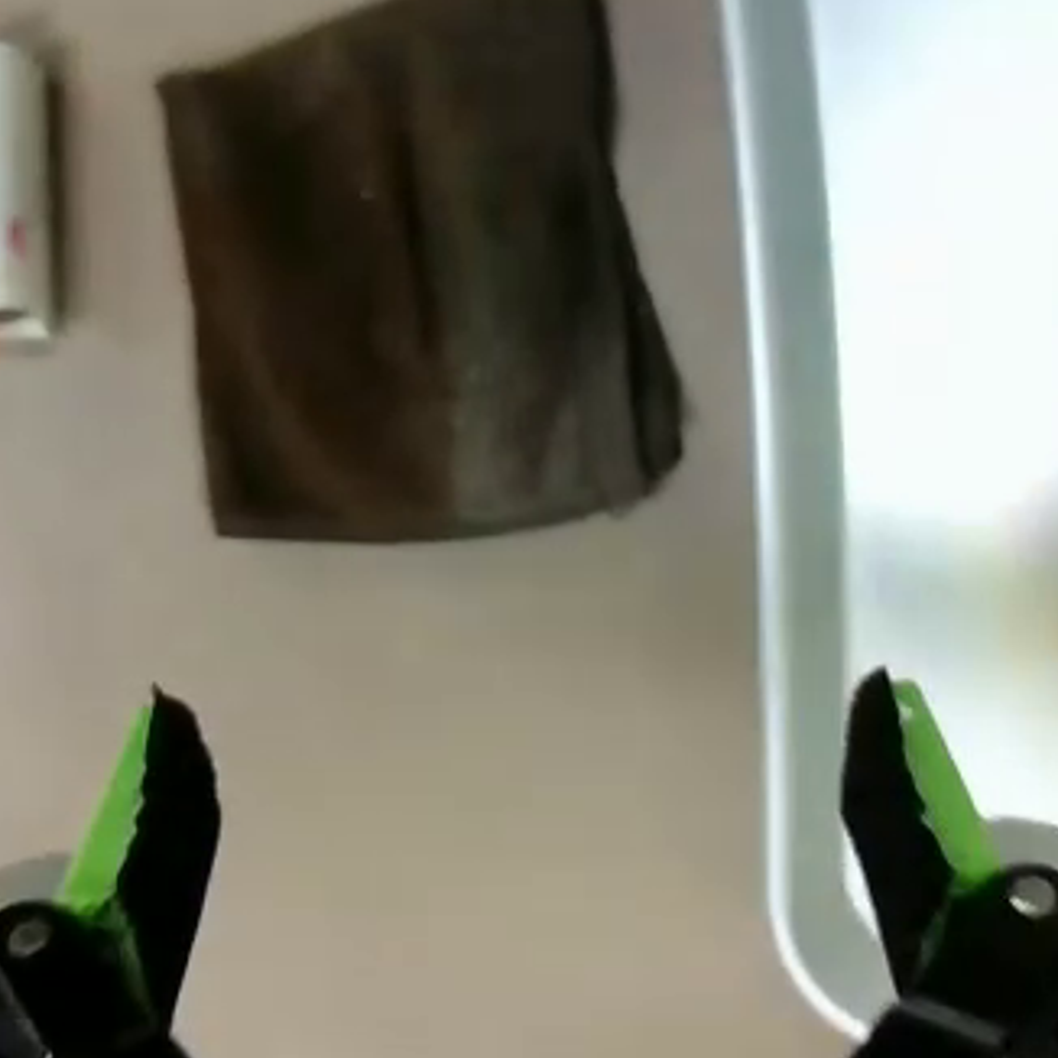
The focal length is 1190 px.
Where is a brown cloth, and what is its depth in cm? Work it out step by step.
Pixel: (433, 352)
Endpoints: (392, 3), (455, 534)
Size in the image = √((455 − 392)² + (534 − 3)²) = 535 px
Real size ≈ 16.3 cm
Distance from the camera = focal length × real size ÷ size in the image = 1190 × 16.3 ÷ 535 = 36.3 cm
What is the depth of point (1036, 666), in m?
0.274
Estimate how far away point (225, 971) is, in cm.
42.4
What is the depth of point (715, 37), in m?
0.313
